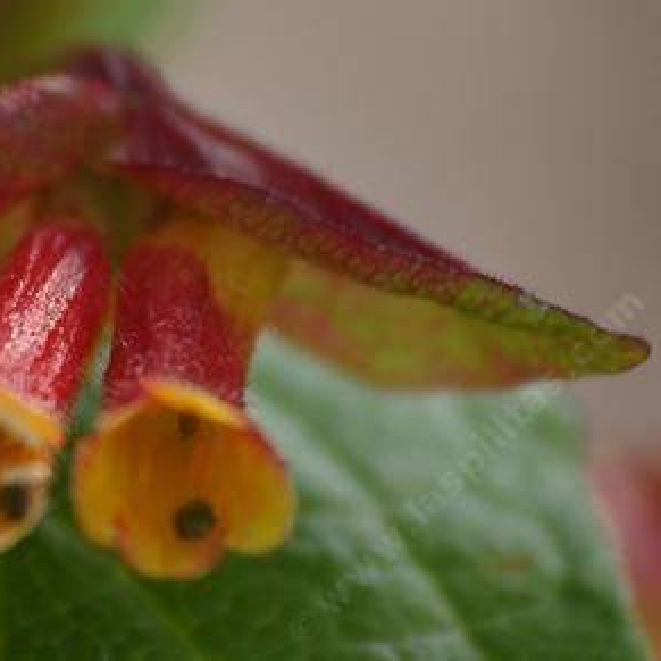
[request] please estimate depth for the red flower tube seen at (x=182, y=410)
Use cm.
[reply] The photo places the red flower tube seen at (x=182, y=410) at a depth of 11.3 cm.
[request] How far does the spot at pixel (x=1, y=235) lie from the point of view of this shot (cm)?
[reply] From the viewpoint of this photo, the spot at pixel (x=1, y=235) is 12.5 cm away.
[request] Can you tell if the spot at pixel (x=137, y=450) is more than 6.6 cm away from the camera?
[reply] yes
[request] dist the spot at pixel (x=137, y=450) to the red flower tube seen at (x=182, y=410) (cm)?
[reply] The actual distance between the spot at pixel (x=137, y=450) and the red flower tube seen at (x=182, y=410) is close to 0.3 cm.
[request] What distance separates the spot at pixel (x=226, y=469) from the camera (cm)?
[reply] The camera sees the spot at pixel (x=226, y=469) at a depth of 11.5 cm.
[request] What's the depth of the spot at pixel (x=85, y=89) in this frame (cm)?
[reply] The depth of the spot at pixel (x=85, y=89) is 12.6 cm.
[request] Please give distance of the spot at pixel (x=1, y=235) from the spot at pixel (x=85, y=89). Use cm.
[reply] The vector from the spot at pixel (x=1, y=235) to the spot at pixel (x=85, y=89) has a length of 0.6 cm.
